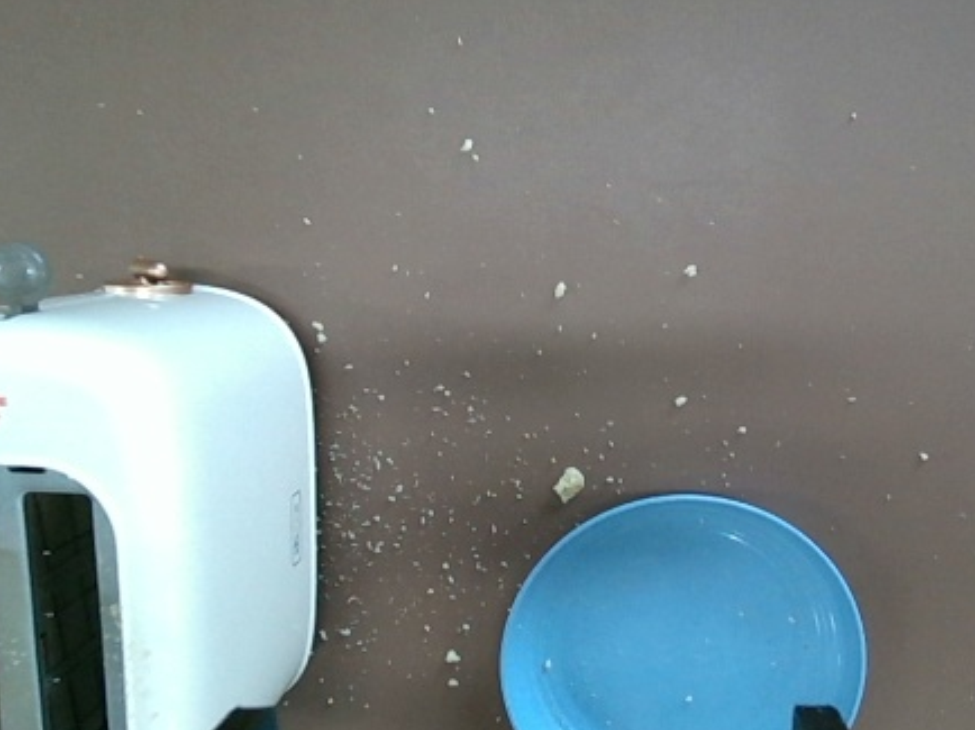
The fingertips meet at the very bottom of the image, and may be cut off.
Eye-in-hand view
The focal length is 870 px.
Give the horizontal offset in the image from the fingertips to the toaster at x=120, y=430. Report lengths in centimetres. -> Just about 15.7 cm to the left.
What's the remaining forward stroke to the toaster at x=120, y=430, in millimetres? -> 145 mm more.
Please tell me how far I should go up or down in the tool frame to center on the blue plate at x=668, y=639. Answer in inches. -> Move 4.0 in down.
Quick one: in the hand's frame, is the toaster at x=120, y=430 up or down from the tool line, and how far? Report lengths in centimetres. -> It's 3.8 cm up in the gripper's frame.
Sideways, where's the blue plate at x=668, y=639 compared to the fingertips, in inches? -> From here, 2.0 in to the right.
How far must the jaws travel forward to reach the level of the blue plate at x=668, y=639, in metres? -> About 0.317 m, forward only.
